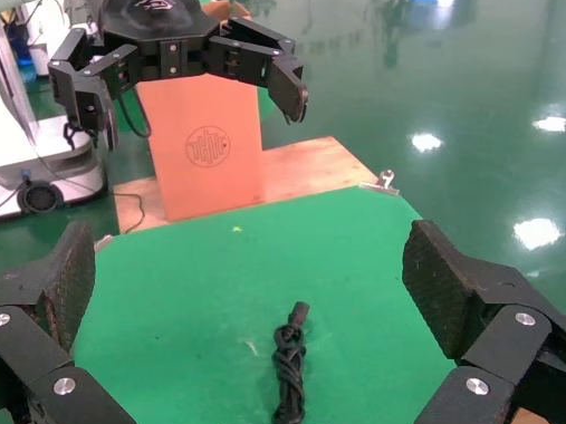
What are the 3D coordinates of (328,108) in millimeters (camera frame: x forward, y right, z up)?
(1307, 115, 271)

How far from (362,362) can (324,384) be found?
0.204ft

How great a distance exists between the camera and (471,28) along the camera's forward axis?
1.805 metres

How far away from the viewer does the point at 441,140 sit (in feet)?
3.862

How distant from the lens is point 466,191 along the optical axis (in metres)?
0.995

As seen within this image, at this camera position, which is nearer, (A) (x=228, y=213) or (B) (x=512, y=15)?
(A) (x=228, y=213)

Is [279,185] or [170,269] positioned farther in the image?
[279,185]

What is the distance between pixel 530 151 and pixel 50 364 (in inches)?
48.06

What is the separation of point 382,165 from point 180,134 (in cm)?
45.6

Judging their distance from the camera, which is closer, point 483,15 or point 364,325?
point 364,325

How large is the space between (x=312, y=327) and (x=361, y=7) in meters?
1.718

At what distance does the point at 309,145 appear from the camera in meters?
1.128

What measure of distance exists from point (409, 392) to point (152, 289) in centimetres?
37.4

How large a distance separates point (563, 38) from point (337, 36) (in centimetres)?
71.7

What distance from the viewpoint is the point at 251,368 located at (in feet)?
1.999

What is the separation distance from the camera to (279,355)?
2.022ft

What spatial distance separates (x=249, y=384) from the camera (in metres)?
0.588

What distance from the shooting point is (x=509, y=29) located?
1788 mm

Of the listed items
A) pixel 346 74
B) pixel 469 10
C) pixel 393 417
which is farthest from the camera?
pixel 469 10

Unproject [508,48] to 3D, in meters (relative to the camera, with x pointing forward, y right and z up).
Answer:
(1.648, 0.710, 0.521)

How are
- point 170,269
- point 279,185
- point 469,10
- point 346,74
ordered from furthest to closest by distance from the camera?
point 469,10 → point 346,74 → point 279,185 → point 170,269

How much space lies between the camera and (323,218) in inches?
34.85

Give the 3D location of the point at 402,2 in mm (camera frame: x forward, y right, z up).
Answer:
(2063, 480, 856)
